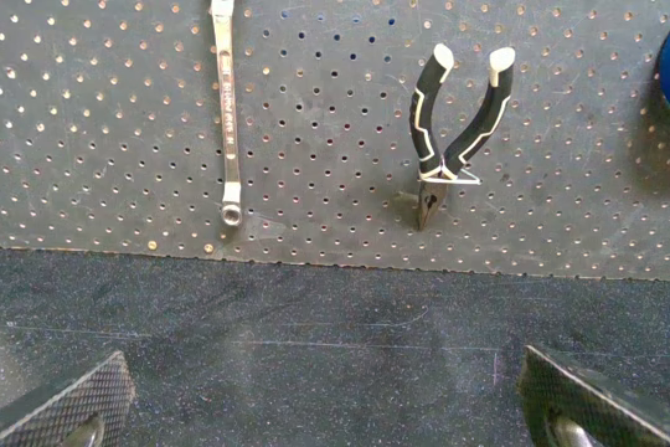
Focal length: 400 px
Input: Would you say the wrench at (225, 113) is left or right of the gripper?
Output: Pretty sure it's left.
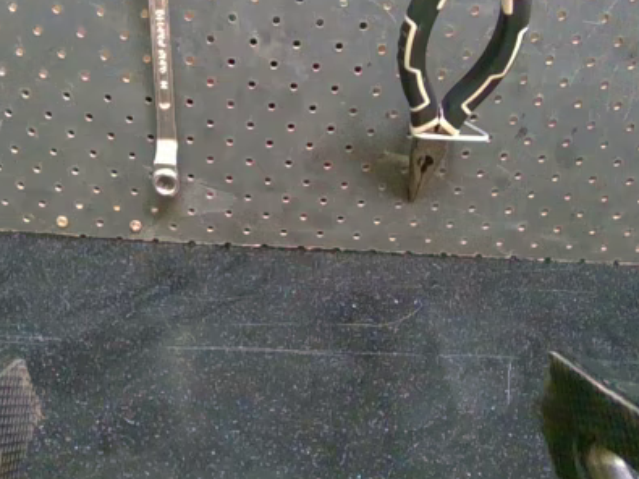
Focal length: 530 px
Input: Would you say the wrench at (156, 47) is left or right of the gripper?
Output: Pretty sure it's left.
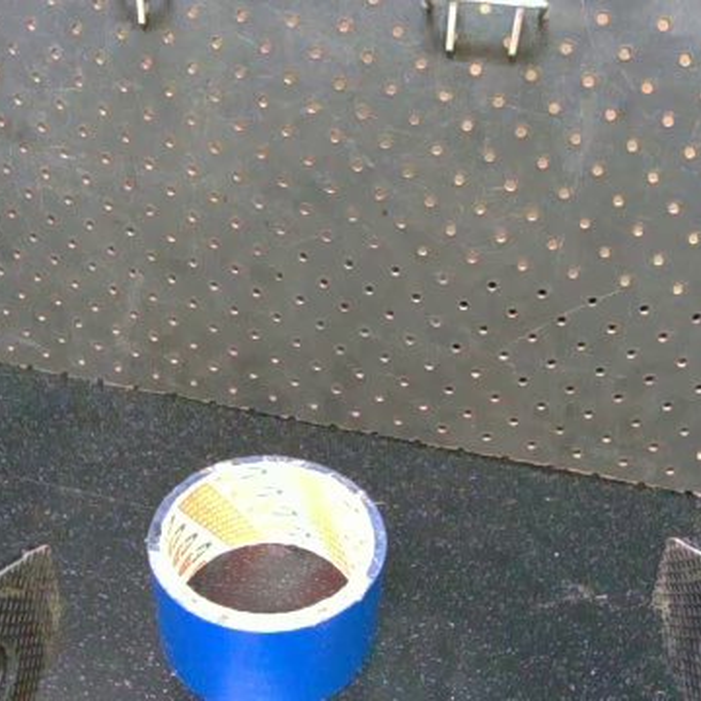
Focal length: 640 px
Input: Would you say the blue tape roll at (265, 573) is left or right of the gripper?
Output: Pretty sure it's left.
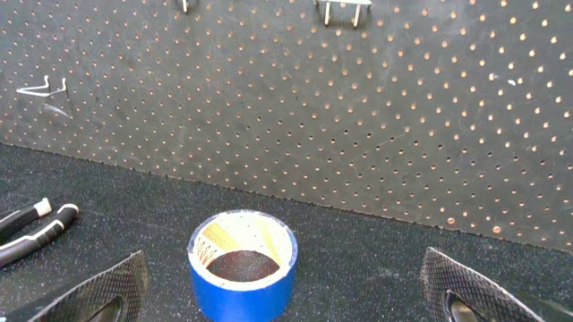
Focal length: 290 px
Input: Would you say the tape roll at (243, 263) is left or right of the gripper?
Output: Pretty sure it's left.
